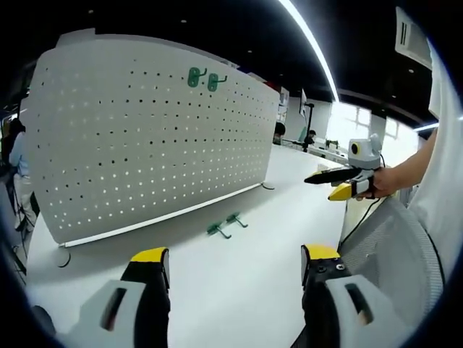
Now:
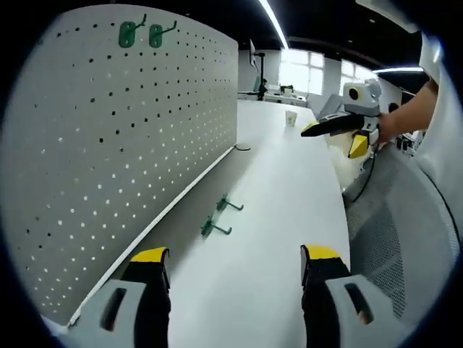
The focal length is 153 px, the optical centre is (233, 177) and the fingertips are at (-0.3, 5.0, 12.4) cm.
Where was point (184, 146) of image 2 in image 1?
[210, 170]
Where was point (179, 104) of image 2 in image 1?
[220, 136]
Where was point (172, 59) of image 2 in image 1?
[222, 102]
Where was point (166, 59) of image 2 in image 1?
[218, 101]
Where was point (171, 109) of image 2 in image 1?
[213, 139]
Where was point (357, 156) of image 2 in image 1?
[336, 200]
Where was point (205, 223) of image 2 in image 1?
[212, 225]
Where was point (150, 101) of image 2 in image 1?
[195, 128]
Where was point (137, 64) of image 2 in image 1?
[196, 100]
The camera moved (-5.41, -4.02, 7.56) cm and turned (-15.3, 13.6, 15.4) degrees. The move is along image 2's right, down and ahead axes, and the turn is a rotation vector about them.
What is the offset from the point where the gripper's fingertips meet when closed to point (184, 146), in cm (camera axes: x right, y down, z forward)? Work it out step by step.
In image 1: (210, 170)
Lens distortion: too large to triangulate
Estimated depth ~ 29.1 cm
Right of the camera ~ -9.8 cm
Down from the camera ~ -6.1 cm
Offset = (right, down, depth) - fingertips = (-9.8, -6.1, 29.1) - (-0.3, 5.0, 12.4) = (-9.5, -11.1, 16.7) cm
If I closed now, would that point be between the fingertips? no
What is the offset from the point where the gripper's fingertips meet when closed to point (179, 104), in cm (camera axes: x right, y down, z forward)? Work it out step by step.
In image 1: (220, 136)
Lens distortion: too large to triangulate
Estimated depth ~ 23.8 cm
Right of the camera ~ -9.8 cm
Down from the camera ~ -13.0 cm
Offset = (right, down, depth) - fingertips = (-9.8, -13.0, 23.8) - (-0.3, 5.0, 12.4) = (-9.5, -18.0, 11.4) cm
If I closed now, would that point be between the fingertips? no
